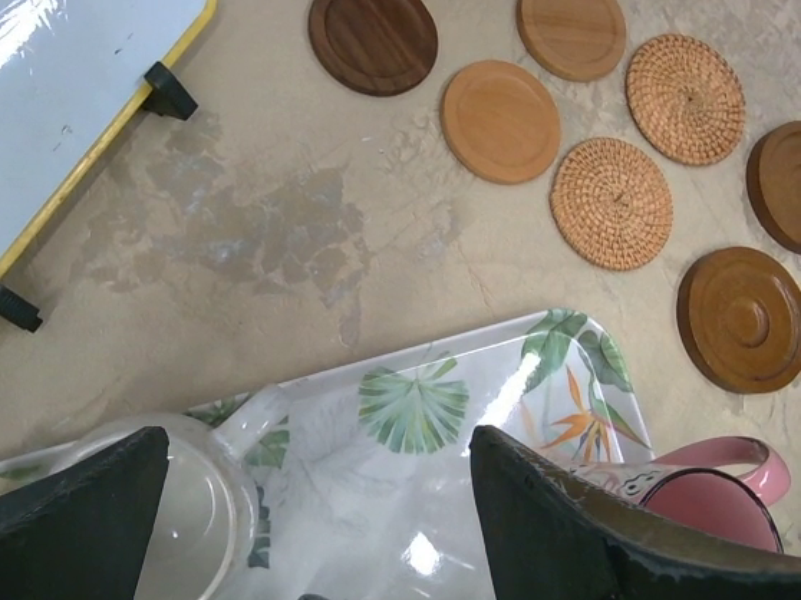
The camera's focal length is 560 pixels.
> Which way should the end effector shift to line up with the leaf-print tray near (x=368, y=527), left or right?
For alignment with the leaf-print tray near (x=368, y=527), the direction of travel is right.
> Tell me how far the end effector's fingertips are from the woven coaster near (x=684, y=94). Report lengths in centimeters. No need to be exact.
From the fingertips, the distance to the woven coaster near (x=684, y=94) comes to 45 centimeters.
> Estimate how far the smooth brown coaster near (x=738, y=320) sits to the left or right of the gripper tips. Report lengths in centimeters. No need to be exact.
Seen from the wrist camera, the smooth brown coaster near (x=738, y=320) is offset from the fingertips by 30 centimeters right.
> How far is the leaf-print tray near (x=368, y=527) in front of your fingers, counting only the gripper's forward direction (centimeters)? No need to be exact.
The remaining forward travel before the fingers are even with the leaf-print tray near (x=368, y=527) is 6 centimeters.
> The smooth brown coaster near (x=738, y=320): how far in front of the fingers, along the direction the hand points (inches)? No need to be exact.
The forward distance from the fingertips along the tool axis to the smooth brown coaster near (x=738, y=320) is 8 inches.
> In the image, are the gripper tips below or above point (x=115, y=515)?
In the image, the gripper tips are above point (x=115, y=515).
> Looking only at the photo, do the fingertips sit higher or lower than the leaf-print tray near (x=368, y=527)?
The fingertips are higher in the photo.
